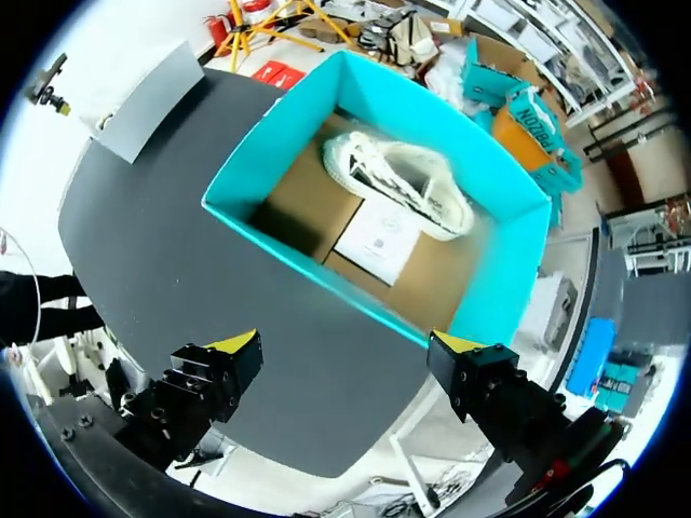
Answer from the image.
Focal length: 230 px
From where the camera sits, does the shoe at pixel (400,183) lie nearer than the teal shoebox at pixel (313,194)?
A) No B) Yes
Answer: B) Yes
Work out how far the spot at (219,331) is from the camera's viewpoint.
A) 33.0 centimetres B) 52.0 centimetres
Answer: A) 33.0 centimetres
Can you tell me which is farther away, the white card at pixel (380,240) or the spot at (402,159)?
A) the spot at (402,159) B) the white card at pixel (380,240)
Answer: B) the white card at pixel (380,240)
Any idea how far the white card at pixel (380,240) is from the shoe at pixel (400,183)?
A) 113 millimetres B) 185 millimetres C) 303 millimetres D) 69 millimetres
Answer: A) 113 millimetres
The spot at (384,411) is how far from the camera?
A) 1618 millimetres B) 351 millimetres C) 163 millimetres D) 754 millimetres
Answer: B) 351 millimetres
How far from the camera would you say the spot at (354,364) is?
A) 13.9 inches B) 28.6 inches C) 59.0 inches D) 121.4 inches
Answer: A) 13.9 inches
